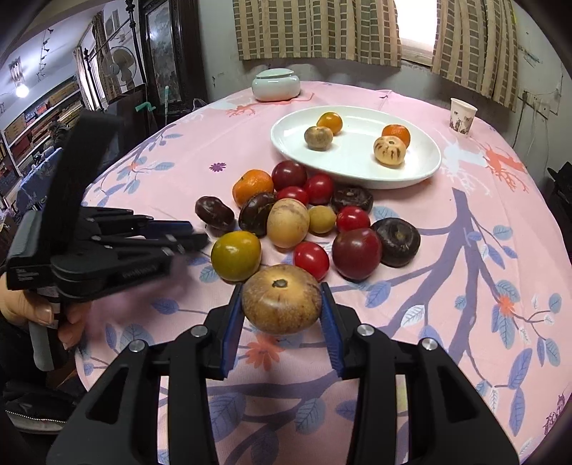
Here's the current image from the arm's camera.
Suppose the picture is rotated 270 degrees clockwise. Is the pink desk cloth seen at <469, 278> then in the bottom or top half?
top
Moving straight at a fixed speed, which of the round tan fruit seen at <289, 218> or the brown round fruit seen at <282, 296> would take the camera more seconds to touch?
the round tan fruit
Viewing this photo on a small screen that starts at the top and scrolls down, which of the round tan fruit seen at <289, 218> or the brown round fruit seen at <282, 296> comes into view last?
the brown round fruit
In the OpenGL convention, where the camera looks down the negative z axis, which object has a z value nearer to zero, the brown round fruit seen at <282, 296> or the round tan fruit seen at <289, 218>?
the brown round fruit
